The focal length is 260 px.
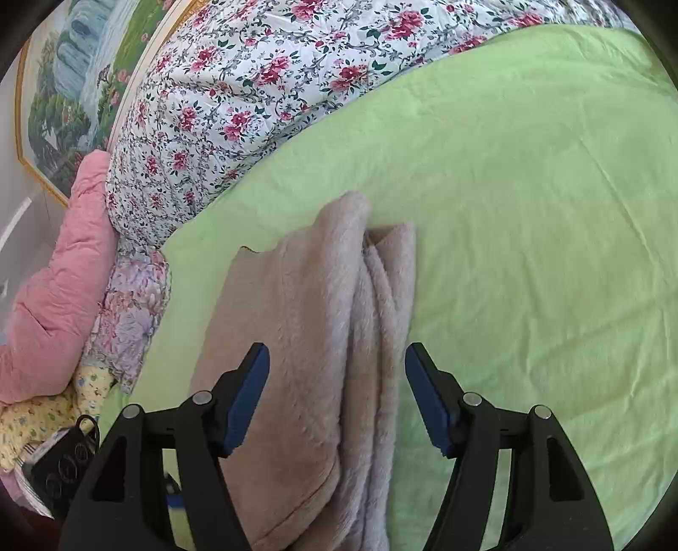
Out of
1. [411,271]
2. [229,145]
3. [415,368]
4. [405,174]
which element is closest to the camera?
[415,368]

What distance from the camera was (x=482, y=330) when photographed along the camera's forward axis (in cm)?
12.8

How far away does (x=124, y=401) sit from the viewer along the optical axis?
532 millimetres

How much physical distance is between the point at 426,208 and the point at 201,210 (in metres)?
0.517

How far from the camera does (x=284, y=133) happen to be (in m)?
0.346

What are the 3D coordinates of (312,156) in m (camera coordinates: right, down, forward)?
(-0.035, -0.175, 0.338)

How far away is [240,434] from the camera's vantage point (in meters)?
0.073

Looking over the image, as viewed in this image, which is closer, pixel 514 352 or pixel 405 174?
pixel 514 352

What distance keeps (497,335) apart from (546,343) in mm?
29

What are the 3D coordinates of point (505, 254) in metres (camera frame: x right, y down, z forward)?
(0.102, -0.017, 0.138)

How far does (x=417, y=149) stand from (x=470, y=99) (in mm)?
95

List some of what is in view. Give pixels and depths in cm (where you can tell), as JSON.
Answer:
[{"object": "beige fleece garment", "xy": [305, 338]}, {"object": "green bedsheet", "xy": [530, 211], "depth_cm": 13.5}]

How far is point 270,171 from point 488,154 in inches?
12.65

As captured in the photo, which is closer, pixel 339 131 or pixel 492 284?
pixel 492 284

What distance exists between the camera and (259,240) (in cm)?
39.3

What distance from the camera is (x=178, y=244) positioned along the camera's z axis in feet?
1.909

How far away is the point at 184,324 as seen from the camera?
43.6 cm

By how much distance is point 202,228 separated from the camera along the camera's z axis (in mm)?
529
